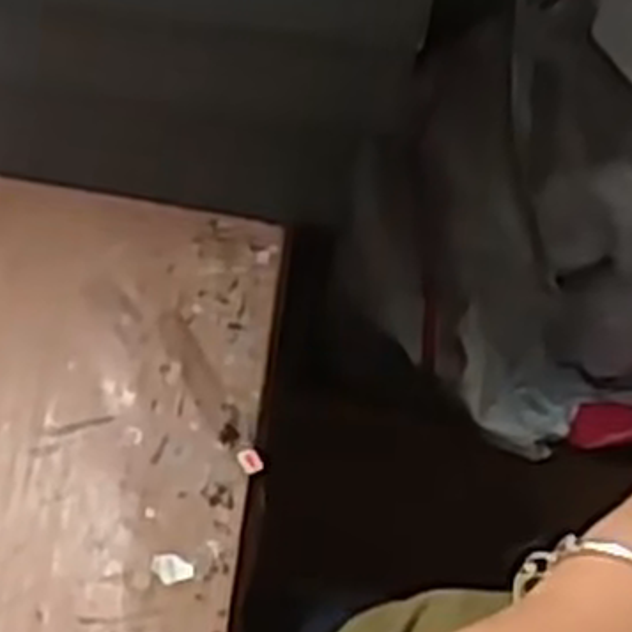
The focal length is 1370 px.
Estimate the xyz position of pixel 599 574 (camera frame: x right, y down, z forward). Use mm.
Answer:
(65, 59, 324)

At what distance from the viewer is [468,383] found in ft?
2.888

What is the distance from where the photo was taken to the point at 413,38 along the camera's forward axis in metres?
0.514

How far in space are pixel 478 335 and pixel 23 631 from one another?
1.374 feet

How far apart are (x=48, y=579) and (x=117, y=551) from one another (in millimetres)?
30

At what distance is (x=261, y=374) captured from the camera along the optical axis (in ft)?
2.047

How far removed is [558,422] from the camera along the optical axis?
0.901 meters

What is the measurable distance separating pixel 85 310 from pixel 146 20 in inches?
6.09

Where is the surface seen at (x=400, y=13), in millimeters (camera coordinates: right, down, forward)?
(31, -112, 503)

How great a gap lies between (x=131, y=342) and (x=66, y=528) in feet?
0.304

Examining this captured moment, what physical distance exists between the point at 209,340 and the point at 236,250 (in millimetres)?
54

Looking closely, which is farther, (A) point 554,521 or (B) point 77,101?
(A) point 554,521

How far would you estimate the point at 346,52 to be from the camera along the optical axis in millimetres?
527

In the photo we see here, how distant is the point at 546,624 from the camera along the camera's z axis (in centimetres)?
30.7

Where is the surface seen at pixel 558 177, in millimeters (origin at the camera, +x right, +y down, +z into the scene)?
(164, -95, 943)

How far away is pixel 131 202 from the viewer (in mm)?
662

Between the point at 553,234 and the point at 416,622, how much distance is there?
40.7 centimetres

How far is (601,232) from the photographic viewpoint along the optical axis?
90.7 centimetres

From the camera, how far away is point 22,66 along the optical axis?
568 mm
